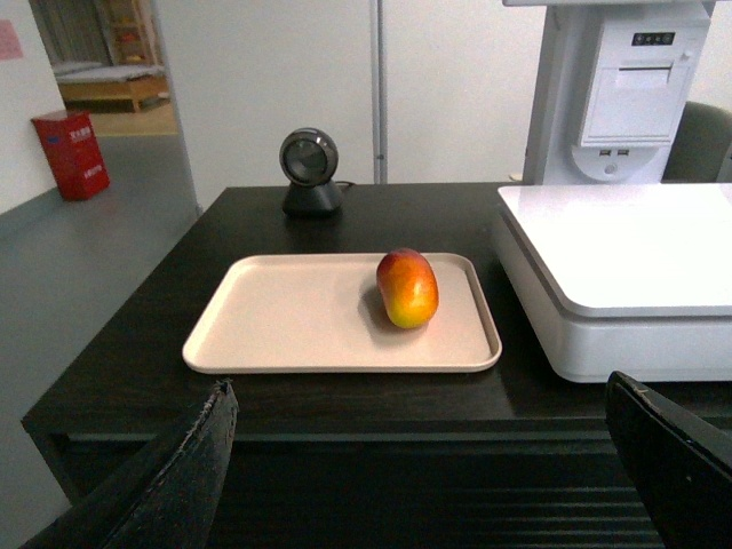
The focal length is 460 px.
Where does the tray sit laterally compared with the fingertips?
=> left 104 millimetres
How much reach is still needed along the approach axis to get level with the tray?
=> 331 millimetres
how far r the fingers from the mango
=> 355 millimetres
